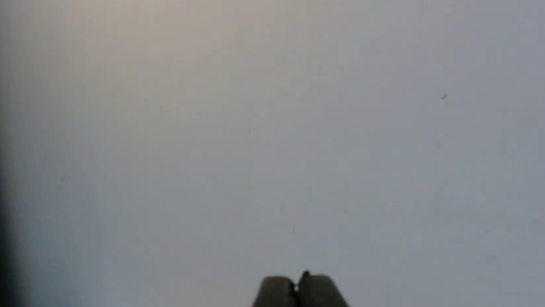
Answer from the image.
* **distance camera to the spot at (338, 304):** 9.8 cm
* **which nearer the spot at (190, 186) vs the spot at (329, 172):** the spot at (329, 172)
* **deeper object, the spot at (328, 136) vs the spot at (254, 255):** the spot at (254, 255)
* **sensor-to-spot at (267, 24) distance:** 71.9 cm
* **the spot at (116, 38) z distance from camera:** 87.4 cm
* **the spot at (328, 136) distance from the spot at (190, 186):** 24.8 cm
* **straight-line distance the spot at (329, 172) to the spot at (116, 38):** 38.4 cm
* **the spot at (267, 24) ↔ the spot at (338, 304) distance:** 64.6 cm
